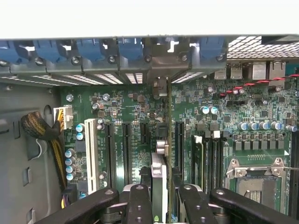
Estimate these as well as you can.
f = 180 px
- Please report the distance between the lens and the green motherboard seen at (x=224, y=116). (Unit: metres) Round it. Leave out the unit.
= 0.22
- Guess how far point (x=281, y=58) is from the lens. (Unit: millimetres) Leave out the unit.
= 177
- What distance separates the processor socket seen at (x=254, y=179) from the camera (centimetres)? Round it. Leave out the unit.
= 22
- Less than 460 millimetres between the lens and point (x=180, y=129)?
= yes
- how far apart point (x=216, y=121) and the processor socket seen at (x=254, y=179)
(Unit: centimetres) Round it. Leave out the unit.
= 9
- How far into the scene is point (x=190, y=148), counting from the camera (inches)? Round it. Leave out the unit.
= 9
